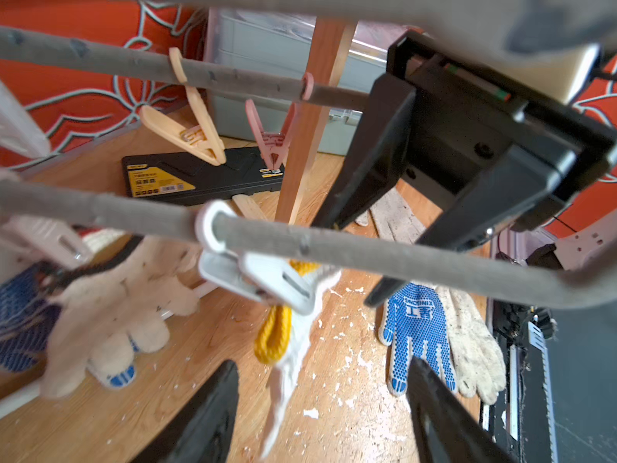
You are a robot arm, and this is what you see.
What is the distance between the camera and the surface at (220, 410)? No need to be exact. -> 8 cm.
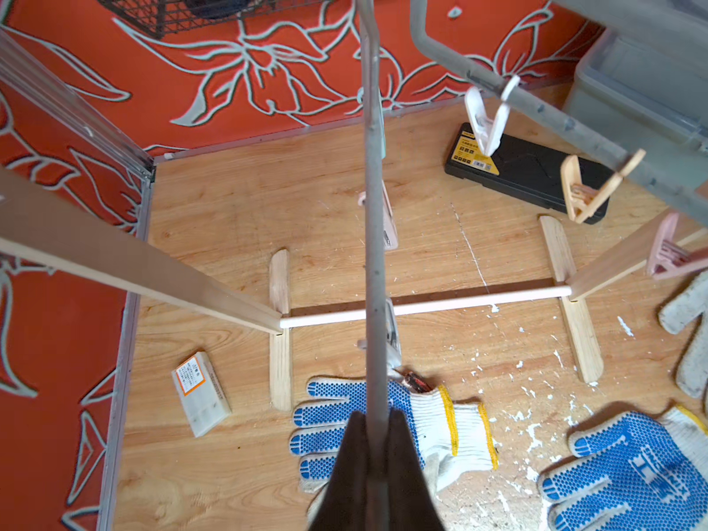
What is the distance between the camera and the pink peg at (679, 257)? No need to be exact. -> 19 cm.
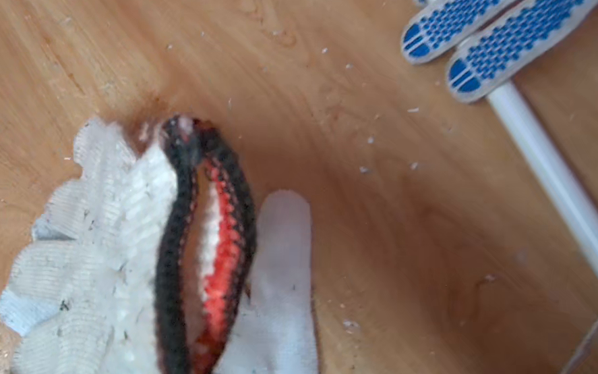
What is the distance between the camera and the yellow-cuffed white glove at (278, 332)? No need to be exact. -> 25 cm.
